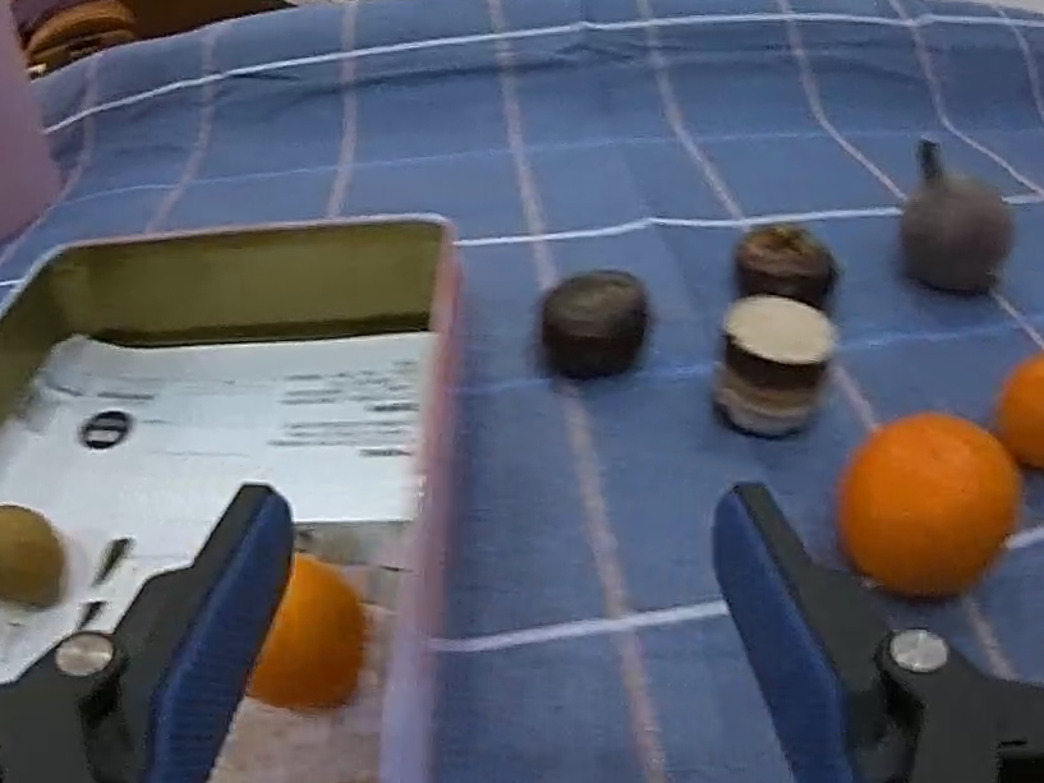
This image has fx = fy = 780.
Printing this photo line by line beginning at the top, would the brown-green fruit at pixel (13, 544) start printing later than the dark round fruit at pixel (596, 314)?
Yes.

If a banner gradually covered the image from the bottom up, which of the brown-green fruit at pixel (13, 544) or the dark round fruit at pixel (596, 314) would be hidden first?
The brown-green fruit.

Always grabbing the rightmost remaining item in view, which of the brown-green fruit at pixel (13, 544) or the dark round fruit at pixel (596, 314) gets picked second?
The brown-green fruit.

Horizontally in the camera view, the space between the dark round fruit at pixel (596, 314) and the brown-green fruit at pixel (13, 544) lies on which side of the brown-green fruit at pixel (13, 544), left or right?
Right.

